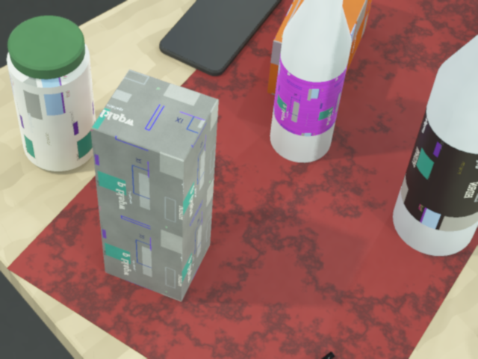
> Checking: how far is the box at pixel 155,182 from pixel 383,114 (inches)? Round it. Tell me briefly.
From the box at pixel 155,182 to pixel 383,114 it is 14 inches.
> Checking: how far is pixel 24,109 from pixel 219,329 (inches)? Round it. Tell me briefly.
From pixel 24,109 to pixel 219,329 it is 10 inches.
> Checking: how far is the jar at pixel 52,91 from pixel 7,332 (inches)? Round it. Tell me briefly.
From the jar at pixel 52,91 to pixel 7,332 it is 44 inches.
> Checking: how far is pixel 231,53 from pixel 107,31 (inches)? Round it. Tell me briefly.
From pixel 231,53 to pixel 107,31 it is 5 inches.
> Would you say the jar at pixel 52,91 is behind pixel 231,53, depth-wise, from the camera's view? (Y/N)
N
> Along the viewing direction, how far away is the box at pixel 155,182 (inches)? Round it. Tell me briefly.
From the viewpoint of this photo, the box at pixel 155,182 is 28 inches away.
